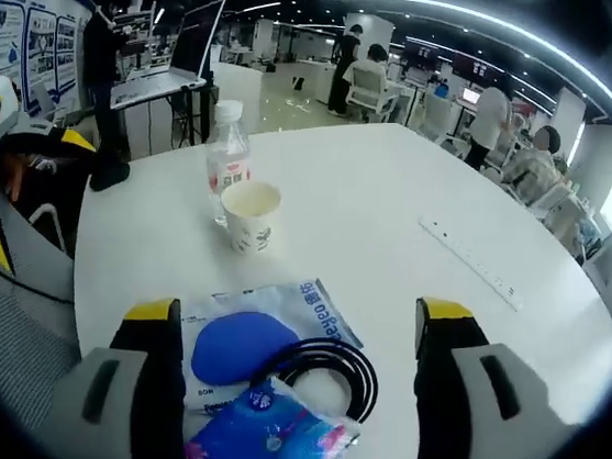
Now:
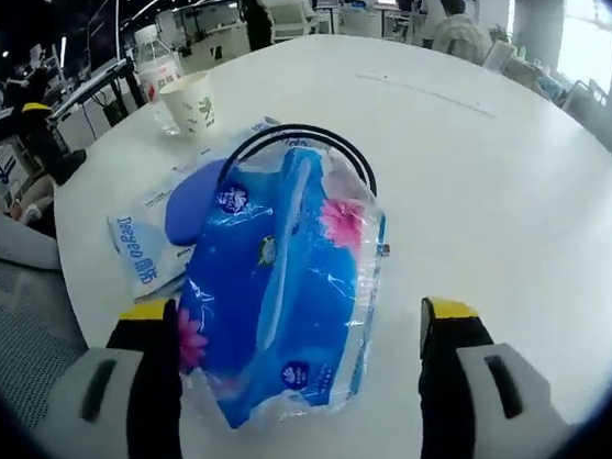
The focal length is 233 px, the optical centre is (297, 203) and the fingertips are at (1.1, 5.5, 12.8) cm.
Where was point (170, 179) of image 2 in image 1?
[207, 304]
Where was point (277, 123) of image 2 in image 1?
[325, 298]
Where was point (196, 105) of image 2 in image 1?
[254, 234]
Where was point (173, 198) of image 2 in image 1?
[206, 331]
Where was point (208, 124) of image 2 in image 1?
[260, 248]
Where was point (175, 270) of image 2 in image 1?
[194, 405]
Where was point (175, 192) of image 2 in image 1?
[209, 326]
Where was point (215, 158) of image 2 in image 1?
[256, 307]
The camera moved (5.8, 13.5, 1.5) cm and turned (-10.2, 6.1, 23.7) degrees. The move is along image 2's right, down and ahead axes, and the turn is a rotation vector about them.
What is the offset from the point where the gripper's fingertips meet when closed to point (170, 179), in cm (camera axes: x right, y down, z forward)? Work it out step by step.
In image 1: (207, 304)
Lens distortion: too large to triangulate
Depth ≈ 22.5 cm
Right of the camera ≈ -13.8 cm
Down from the camera ≈ -2.6 cm
From the fingertips = (right, down, depth) − fingertips = (-13.8, -2.6, 22.5) − (1.1, 5.5, 12.8) = (-14.9, -8.1, 9.7) cm
Would the fingertips close on that exact spot? no
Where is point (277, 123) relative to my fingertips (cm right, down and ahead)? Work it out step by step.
In image 1: (325, 298)
Lens distortion: small
Without the rotation = (325, 298) rotated by (10.2, -6.1, -23.7) degrees = (325, 240)
Shift in y = 240 − 123 = 117 px
Pixels from centre = 240 − 203 = 37 px
Depth = (focal length × move down − pixels from centre × move ahead) ÷ shift = (233 × 13.5 − 37 × 1.5) ÷ 117 = (3145.5 − 55.5) ÷ 117 = 3090 ÷ 117 = 26.4 cm
Right of the camera ≈ -2.4 cm
Down from the camera ≈ -9.5 cm
From the fingertips = (right, down, depth) − fingertips = (-2.4, -9.5, 26.4) − (1.1, 5.5, 12.8) = (-3.5, -15.0, 13.6) cm
Would the fingertips close on that exact spot? no
